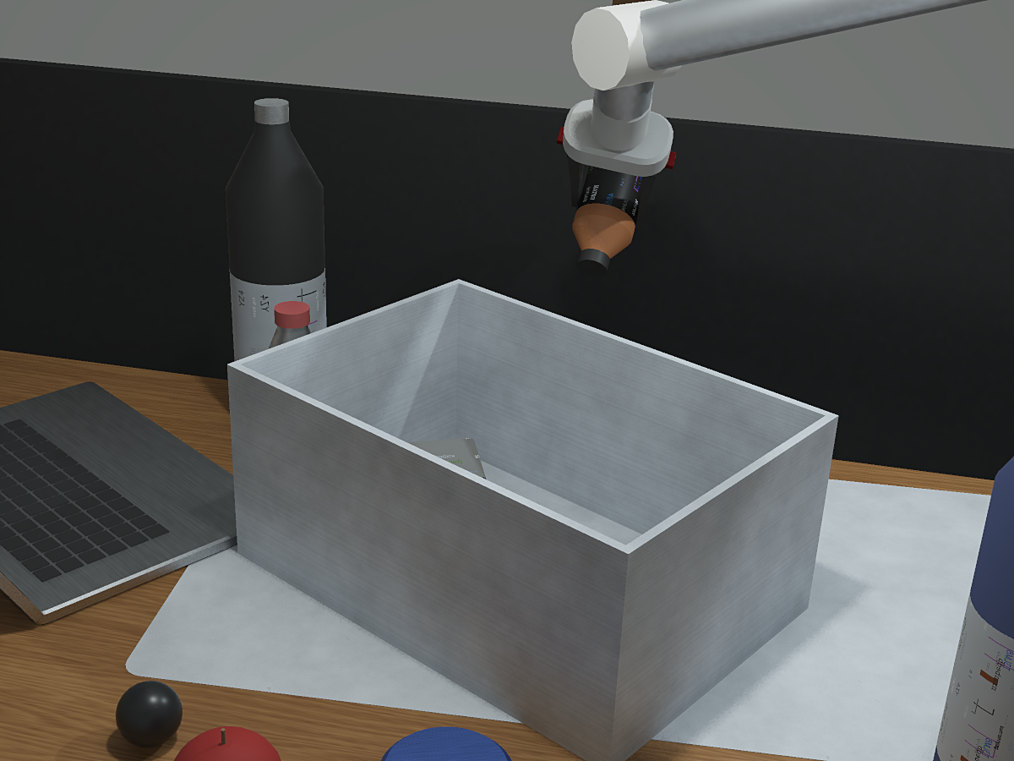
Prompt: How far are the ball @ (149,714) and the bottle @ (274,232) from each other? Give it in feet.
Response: 1.6 ft

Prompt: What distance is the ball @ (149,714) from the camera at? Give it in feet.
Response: 2.9 ft

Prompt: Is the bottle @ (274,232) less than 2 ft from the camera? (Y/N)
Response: N

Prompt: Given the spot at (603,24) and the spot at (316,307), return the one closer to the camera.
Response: the spot at (603,24)

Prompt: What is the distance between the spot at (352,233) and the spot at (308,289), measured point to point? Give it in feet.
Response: 1.1 ft

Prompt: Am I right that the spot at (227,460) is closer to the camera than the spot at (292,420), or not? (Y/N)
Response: N

